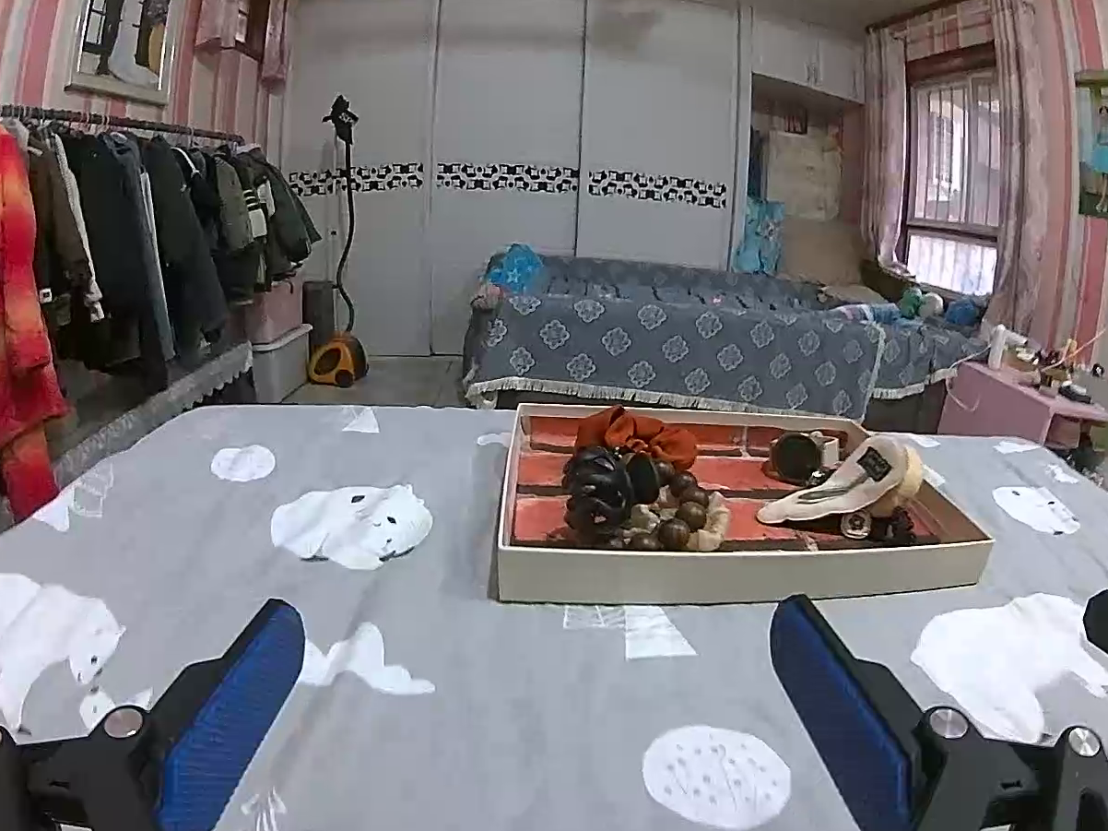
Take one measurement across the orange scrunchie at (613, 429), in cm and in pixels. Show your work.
Actual size ≈ 9.5 cm
Opposite edges: (580, 422), (696, 448)
Size in the image = √((696 - 580)² + (448 - 422)²) = 119 px
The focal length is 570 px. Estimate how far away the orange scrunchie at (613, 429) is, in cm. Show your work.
Depth = focal length × actual size / size in the image = 570 × 9.5 / 119 = 45.5 cm
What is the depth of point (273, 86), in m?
2.835
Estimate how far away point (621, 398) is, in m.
1.683
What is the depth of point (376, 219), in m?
3.341
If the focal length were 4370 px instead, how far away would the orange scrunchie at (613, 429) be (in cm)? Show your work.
Depth = focal length × actual size / size in the image = 4370 × 9.5 / 119 = 348.9 cm
